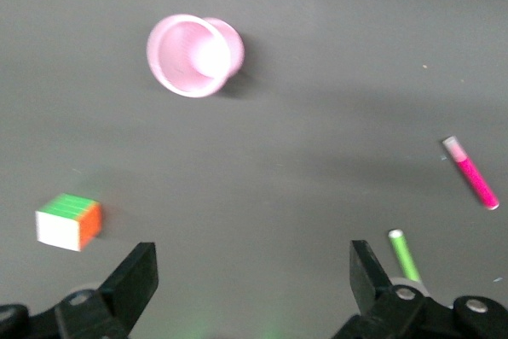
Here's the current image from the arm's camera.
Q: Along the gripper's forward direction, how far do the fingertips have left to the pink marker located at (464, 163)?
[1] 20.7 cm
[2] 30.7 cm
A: 2
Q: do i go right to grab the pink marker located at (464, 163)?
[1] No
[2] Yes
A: 2
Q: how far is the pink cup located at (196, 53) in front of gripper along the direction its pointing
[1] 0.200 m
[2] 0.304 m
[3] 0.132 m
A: 2
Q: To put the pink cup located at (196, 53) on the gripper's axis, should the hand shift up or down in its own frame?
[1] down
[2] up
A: 2
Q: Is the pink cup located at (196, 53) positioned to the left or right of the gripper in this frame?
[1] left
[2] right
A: 1
